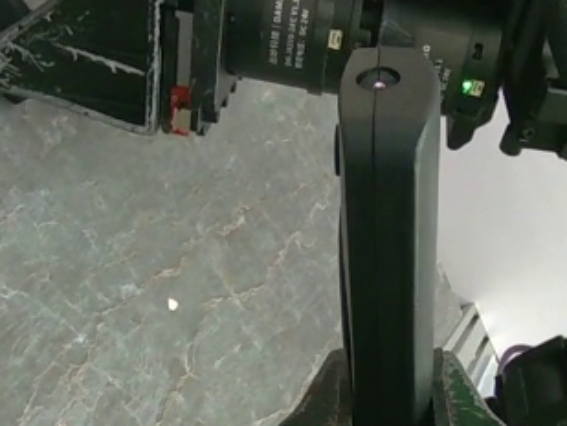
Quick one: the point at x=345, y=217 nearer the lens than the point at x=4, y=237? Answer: Yes
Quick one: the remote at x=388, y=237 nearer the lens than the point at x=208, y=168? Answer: Yes
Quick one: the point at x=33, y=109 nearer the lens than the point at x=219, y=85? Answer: No
